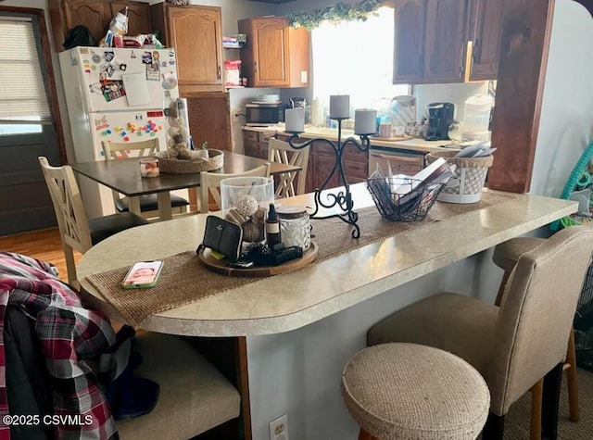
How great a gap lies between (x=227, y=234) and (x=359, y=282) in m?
0.36

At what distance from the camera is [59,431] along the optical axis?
91cm

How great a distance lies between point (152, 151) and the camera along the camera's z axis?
3656 millimetres

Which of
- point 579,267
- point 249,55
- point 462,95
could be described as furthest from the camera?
point 249,55

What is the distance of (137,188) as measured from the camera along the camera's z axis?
2404 millimetres

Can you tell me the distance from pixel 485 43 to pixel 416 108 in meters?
1.10

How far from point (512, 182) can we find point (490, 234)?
651 mm

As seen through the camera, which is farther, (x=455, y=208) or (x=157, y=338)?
(x=455, y=208)

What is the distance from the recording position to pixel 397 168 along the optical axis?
3697 millimetres

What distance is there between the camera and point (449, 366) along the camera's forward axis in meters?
1.14

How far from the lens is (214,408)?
113 centimetres

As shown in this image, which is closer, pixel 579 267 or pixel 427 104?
pixel 579 267

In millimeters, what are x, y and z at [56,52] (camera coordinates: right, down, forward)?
(-2283, -1599, 4348)

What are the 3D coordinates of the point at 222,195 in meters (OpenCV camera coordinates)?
(-0.22, -0.07, 1.37)

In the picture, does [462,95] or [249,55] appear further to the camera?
[249,55]

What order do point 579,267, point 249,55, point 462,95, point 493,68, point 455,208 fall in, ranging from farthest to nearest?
1. point 249,55
2. point 462,95
3. point 493,68
4. point 455,208
5. point 579,267

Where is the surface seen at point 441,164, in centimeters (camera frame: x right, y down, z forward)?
(51, -19, 159)

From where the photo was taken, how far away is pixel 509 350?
1229mm

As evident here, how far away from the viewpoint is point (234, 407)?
1.16 metres

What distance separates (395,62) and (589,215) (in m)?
2.36

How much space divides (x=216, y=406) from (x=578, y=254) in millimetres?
1074

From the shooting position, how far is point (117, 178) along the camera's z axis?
266 centimetres

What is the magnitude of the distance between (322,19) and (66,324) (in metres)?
4.44
